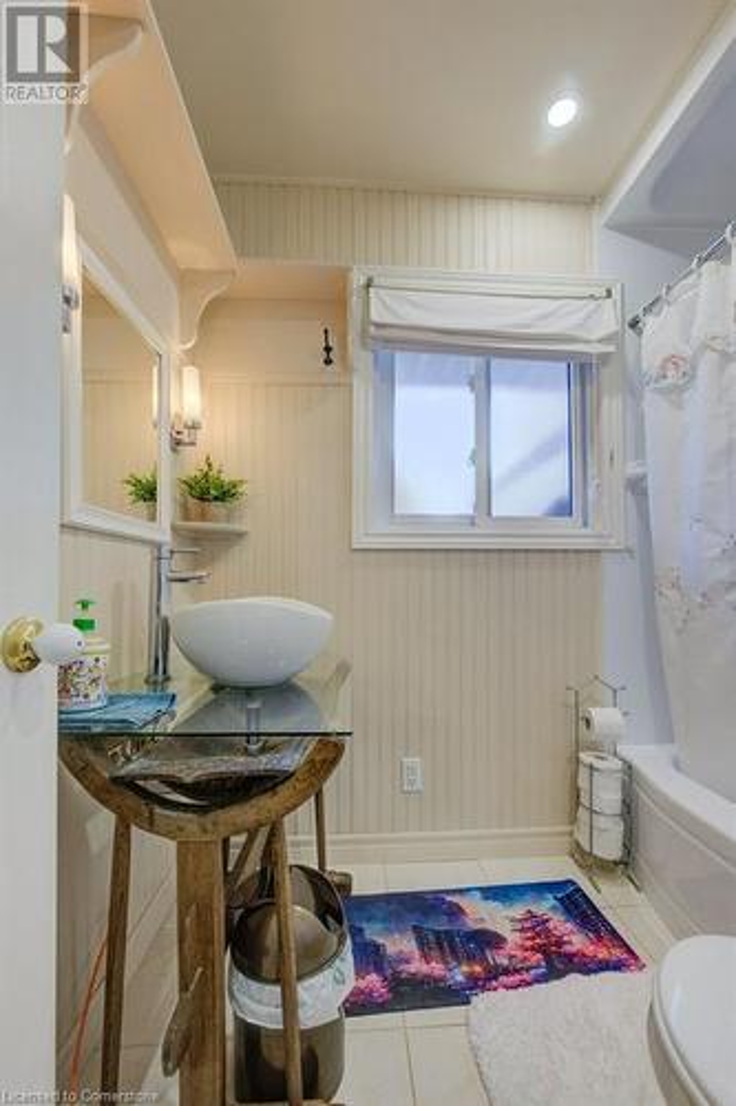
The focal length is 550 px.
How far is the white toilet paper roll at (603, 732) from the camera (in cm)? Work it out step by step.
Endpoints: (603, 706), (603, 751)
Actual size ≈ 16.1 cm
Size in pixels = 751 − 706 = 45 px
Depth = focal length × actual size / size in pixels = 550 × 16.1 / 45 = 196.8 cm
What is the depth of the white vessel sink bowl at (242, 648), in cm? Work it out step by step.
Endpoints: (171, 639), (333, 625)
Actual size ≈ 37.4 cm
Size in pixels = √((333 − 171)² + (639 − 625)²) = 163 px
Depth = focal length × actual size / size in pixels = 550 × 37.4 / 163 = 126.2 cm
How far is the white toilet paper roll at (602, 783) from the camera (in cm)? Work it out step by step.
Endpoints: (600, 753), (600, 813)
Actual size ≈ 21.0 cm
Size in pixels = 813 − 753 = 60 px
Depth = focal length × actual size / size in pixels = 550 × 21.0 / 60 = 192.5 cm
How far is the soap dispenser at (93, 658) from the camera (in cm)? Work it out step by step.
Endpoints: (86, 598), (80, 710)
Actual size ≈ 21.2 cm
Size in pixels = √((86 − 80)² + (710 − 598)²) = 112 px
Depth = focal length × actual size / size in pixels = 550 × 21.2 / 112 = 104.1 cm
